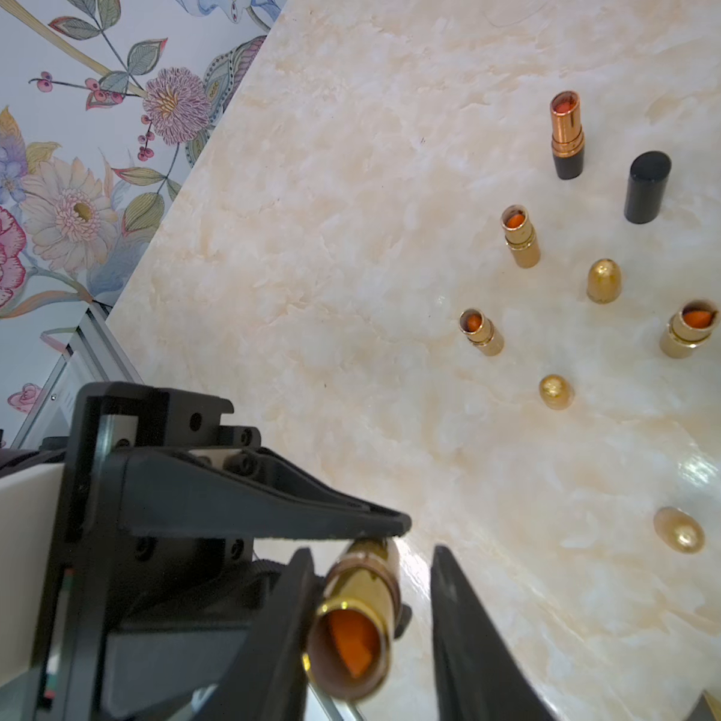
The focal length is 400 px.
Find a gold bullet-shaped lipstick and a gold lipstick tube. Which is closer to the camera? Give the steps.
Gold bullet-shaped lipstick: at (518, 226), depth ≈ 24.9 cm
Gold lipstick tube: at (345, 657), depth ≈ 7.5 cm
Compare the depths: 7.5 < 24.9
Closer: gold lipstick tube
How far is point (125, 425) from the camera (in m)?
0.122
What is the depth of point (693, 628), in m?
0.215
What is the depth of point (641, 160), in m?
0.235
